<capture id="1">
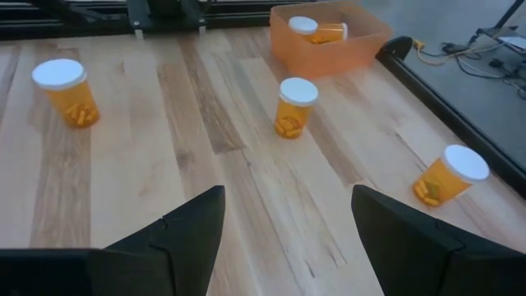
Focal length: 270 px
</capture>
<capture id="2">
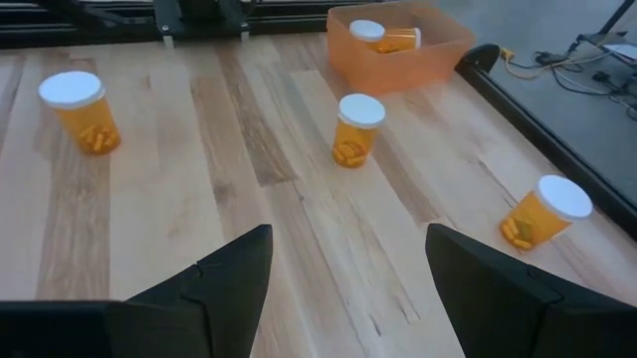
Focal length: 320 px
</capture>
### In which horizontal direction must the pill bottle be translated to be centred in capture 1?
right

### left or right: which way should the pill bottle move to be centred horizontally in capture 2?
right

